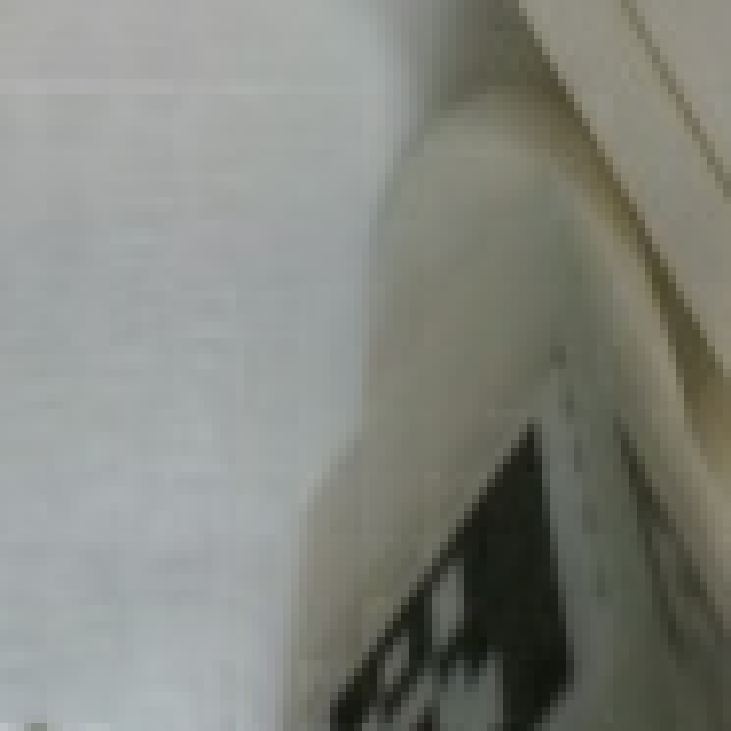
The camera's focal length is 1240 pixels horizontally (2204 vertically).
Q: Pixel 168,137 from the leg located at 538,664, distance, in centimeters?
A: 8 cm
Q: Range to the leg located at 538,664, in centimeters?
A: The leg located at 538,664 sits about 7 cm away.
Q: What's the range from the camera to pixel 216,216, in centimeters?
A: 14 cm from the camera.
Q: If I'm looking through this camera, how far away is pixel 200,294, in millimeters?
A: Somewhere near 147 mm.
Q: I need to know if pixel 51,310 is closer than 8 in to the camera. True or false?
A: True.
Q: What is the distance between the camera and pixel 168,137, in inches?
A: Depth: 6 in.
